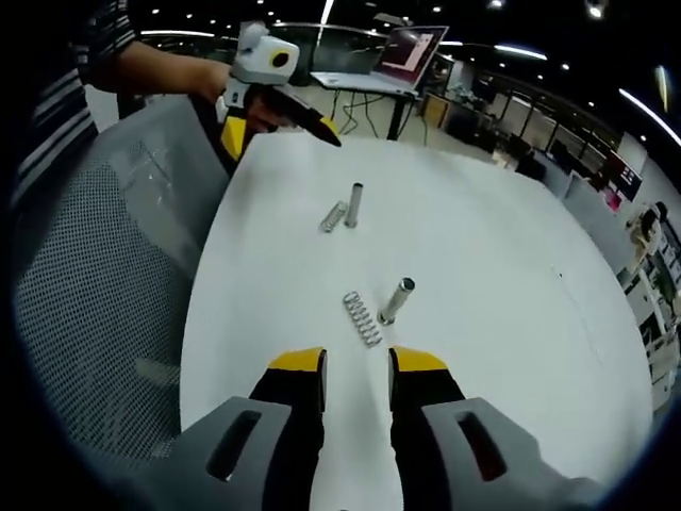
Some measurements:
<question>Distance of the spot at x=520, y=126 from the lens?</question>
<answer>Looking through the camera, the spot at x=520, y=126 is about 324.4 cm away.</answer>
<question>Along the viewing direction, how far away is the spot at x=245, y=97?</question>
<answer>The camera is separated from the spot at x=245, y=97 by 20.0 cm.</answer>
<question>The spot at x=419, y=134 closer than the spot at x=359, y=284? True or false?</question>
<answer>False</answer>
